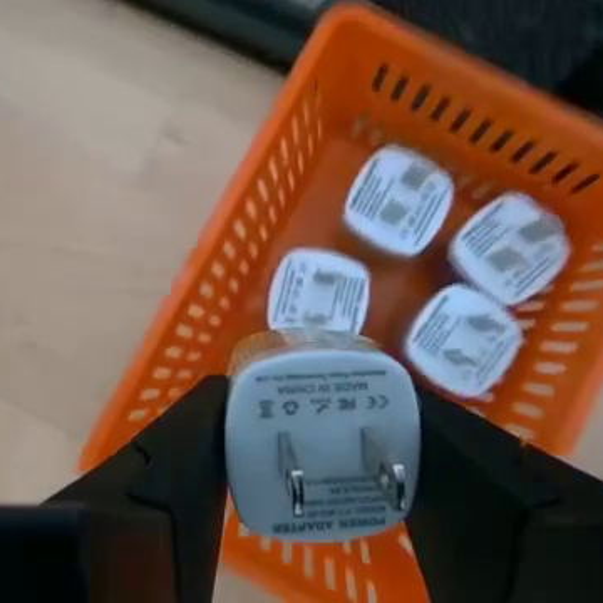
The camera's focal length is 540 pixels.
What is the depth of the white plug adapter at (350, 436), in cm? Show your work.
Physical size ≈ 3.0 cm
Opposite edges: (226, 436), (419, 436)
Size in pixels = 419 − 226 = 193 px
Depth = focal length × physical size ÷ size in pixels = 540 × 3.0 ÷ 193 = 8.4 cm
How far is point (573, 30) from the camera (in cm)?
20.2
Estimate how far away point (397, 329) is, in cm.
19.5
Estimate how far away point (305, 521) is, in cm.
8.4
